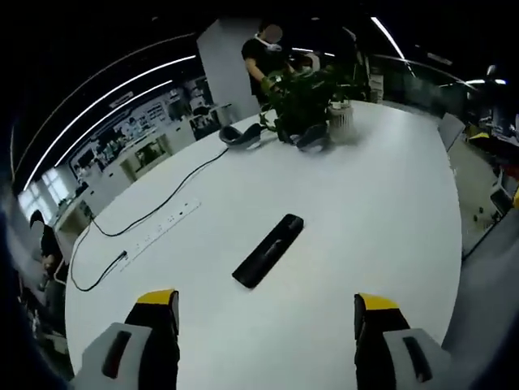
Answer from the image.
the potted plant at column 308, row 93 z distance from camera - 45.1 centimetres
camera range to the white table at column 373, row 203 - 30.4 centimetres
width of the black remote control at column 269, row 249 in scene - 4.2 centimetres
depth to the white power strip at column 162, row 231 - 36.5 centimetres
